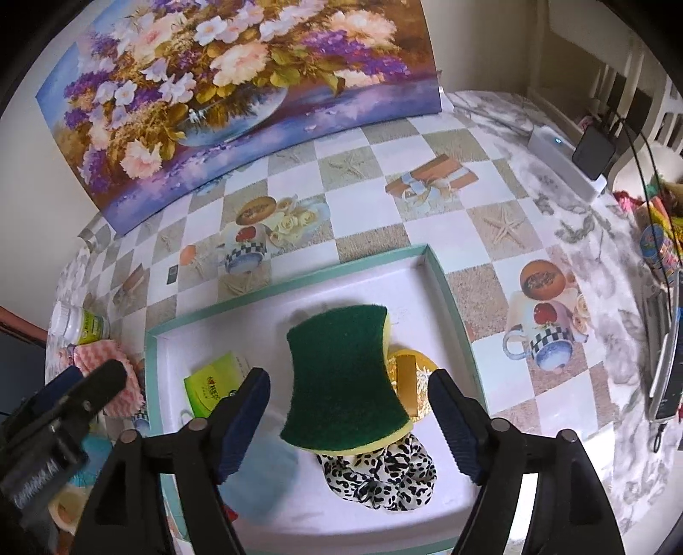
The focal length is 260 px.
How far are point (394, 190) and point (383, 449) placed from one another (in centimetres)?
23.5

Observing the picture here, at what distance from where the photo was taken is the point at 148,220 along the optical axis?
34.7cm

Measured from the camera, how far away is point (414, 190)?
0.25 metres

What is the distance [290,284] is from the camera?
0.21m

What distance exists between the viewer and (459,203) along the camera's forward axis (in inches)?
9.18

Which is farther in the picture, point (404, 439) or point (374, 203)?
point (374, 203)

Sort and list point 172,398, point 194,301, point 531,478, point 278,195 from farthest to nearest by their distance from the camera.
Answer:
point 278,195 → point 194,301 → point 172,398 → point 531,478

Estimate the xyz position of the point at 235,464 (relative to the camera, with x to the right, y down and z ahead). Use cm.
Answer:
(-3.5, 5.2, 6.6)

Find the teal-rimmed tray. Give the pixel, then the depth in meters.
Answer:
(427, 302), 0.206 meters

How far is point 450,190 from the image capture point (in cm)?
24.0

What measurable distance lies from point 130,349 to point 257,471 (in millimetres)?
246

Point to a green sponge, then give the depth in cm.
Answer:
(344,380), 15.1 cm

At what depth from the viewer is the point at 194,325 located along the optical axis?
0.23 m

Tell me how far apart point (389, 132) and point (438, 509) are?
0.41 m

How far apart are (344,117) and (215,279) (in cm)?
26.4

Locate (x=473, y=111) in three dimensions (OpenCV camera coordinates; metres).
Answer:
(0.190, -0.282, 0.280)

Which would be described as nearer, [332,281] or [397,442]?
[397,442]

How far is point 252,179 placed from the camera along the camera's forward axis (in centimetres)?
30.5

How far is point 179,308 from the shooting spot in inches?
10.33
